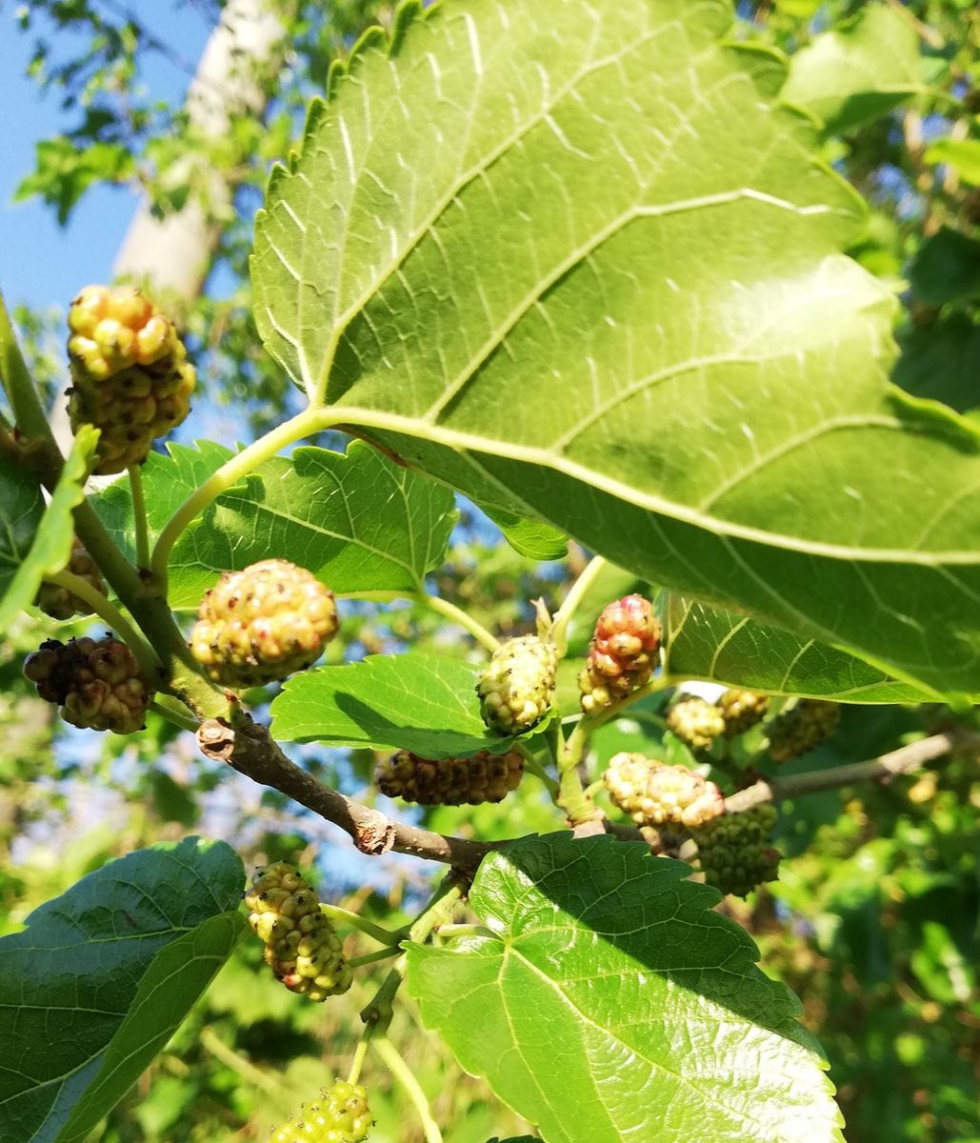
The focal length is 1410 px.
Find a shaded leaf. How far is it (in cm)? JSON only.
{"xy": [769, 658], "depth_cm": 16.4}
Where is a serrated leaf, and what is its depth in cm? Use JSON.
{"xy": [321, 524], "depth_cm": 18.2}
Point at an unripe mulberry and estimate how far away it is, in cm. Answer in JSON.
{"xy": [126, 372], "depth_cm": 12.6}
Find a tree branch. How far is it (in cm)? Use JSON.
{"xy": [326, 799], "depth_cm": 15.3}
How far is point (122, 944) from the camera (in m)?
0.171
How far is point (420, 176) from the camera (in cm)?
12.9
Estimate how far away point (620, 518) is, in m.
0.128
